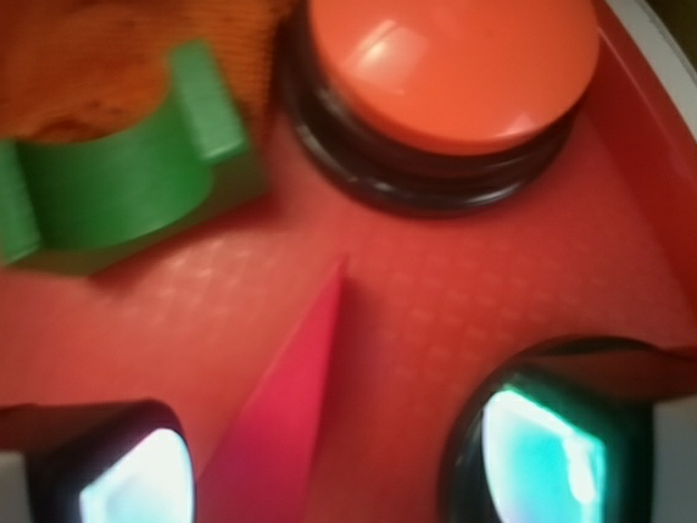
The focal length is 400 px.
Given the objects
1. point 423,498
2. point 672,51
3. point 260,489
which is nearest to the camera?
point 260,489

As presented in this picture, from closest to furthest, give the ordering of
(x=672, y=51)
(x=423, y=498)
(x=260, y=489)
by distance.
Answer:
(x=260, y=489), (x=423, y=498), (x=672, y=51)

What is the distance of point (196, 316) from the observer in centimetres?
11.0

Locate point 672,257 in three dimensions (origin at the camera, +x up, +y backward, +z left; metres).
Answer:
(0.001, -0.118, -0.100)

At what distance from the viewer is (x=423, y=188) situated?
10.5 cm

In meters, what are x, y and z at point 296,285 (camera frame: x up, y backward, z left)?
(-0.007, -0.112, 0.014)

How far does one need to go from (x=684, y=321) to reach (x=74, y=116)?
18.9 cm

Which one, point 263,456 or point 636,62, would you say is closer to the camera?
point 263,456

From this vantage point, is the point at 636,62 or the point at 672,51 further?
the point at 672,51

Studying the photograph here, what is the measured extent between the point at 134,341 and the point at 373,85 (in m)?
0.090

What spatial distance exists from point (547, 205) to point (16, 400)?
165mm

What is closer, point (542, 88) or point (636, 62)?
point (542, 88)

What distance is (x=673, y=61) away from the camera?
0.137 meters

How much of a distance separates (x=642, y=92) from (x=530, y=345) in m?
0.079

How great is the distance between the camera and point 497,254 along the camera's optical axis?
117mm

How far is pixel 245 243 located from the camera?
11.4 cm

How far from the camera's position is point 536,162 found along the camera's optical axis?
0.108 meters

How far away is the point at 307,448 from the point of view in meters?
0.080

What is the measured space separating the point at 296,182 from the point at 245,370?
0.055 m

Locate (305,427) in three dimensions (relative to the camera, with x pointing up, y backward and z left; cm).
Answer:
(-3.4, -8.1, 0.9)

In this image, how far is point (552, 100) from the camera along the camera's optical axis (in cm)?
9.1

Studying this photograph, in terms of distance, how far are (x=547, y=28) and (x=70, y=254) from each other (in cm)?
12.2

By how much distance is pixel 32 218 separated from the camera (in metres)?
0.082
